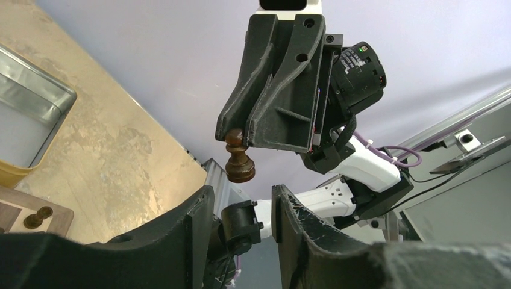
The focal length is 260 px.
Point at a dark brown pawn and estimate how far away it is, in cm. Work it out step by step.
Position in the image: (240, 168)
Edge pixels: (240, 129), (240, 182)
Span in the image = 182 - 129 = 53 px
Real span: about 2.8 cm
Depth = focal length * real span / span in the image = 260 * 2.8 / 53 = 13.7 cm
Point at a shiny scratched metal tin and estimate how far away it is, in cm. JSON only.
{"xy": [38, 99], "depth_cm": 41.8}
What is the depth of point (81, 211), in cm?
38.5
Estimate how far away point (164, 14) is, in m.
0.585
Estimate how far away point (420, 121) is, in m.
0.707
